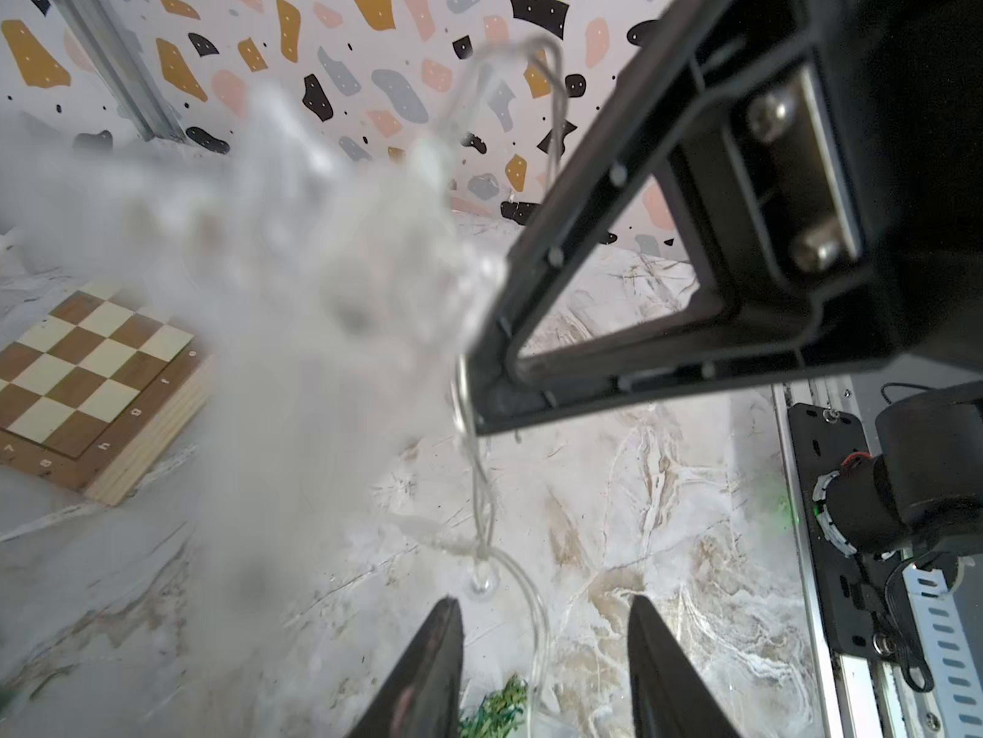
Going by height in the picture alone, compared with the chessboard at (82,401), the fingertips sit lower.
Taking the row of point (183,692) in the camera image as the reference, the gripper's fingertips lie above it.
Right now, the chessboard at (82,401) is 37.6 cm from the gripper tips.
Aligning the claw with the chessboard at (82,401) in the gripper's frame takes 32.2 cm left and 5.0 cm down.
